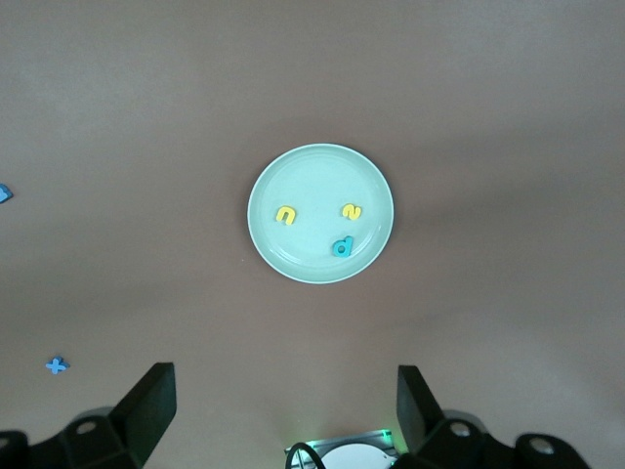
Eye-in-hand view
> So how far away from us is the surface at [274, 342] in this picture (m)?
approx. 0.605 meters
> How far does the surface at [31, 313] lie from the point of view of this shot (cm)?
approx. 56.8 centimeters
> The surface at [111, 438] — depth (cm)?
approx. 10.4 centimeters
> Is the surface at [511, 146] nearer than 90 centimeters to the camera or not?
yes
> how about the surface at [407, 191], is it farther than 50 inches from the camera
no
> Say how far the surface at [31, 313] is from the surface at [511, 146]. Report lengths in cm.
approx. 74.3 centimeters
